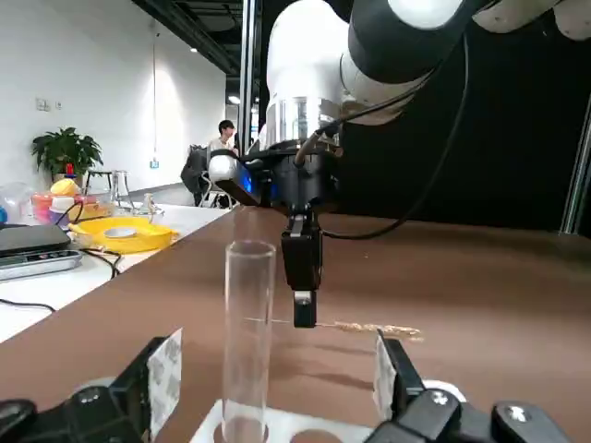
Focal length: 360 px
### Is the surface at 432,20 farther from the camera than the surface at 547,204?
no

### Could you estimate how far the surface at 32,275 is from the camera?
0.574 meters

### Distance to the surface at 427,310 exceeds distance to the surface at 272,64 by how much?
0.119 meters

